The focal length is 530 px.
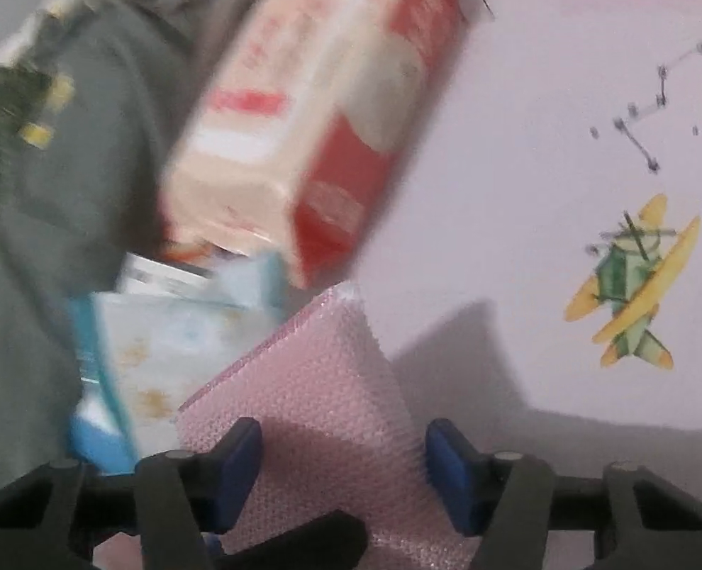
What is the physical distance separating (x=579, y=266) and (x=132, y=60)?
0.28 m

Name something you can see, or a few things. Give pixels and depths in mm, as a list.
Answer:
- pale pink smooth mat (617, 86): 198 mm

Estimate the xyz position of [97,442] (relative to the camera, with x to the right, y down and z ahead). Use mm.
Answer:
(-140, 84, 258)

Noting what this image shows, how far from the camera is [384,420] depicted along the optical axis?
0.13m

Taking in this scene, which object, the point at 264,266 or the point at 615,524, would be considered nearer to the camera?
the point at 615,524

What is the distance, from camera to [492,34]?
0.24 meters

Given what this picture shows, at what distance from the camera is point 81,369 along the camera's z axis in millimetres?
269

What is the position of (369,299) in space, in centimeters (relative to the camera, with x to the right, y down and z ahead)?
(0.8, 0.6, 23.4)

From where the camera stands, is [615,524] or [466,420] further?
[466,420]

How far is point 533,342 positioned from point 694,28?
6.53 inches

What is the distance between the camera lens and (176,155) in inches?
10.64

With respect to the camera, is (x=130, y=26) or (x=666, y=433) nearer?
(x=666, y=433)

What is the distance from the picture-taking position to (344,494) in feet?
0.42

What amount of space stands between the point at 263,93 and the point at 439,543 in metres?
0.21

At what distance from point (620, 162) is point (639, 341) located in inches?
2.86

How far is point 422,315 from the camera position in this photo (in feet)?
0.71

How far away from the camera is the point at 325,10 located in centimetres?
23.7

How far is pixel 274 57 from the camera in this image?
0.804ft
